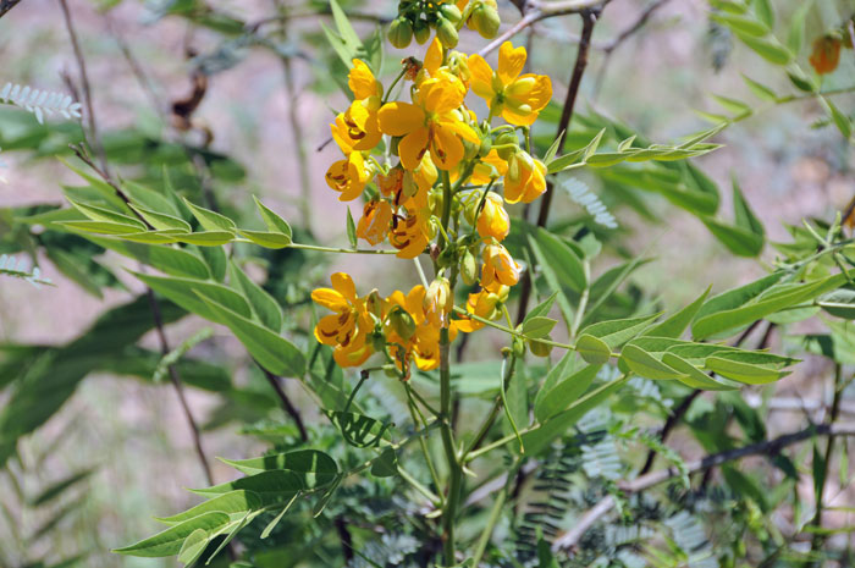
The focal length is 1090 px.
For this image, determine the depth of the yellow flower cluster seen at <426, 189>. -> 30.8 cm.
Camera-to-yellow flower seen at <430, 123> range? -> 29.4 cm.
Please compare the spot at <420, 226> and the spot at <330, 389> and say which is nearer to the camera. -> The spot at <420, 226>.
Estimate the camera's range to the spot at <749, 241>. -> 42.1 cm.
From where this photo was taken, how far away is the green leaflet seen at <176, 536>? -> 29.9 cm.
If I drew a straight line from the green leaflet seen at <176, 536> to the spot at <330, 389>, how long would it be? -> 7.9 cm.
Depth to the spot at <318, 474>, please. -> 32.6 cm.
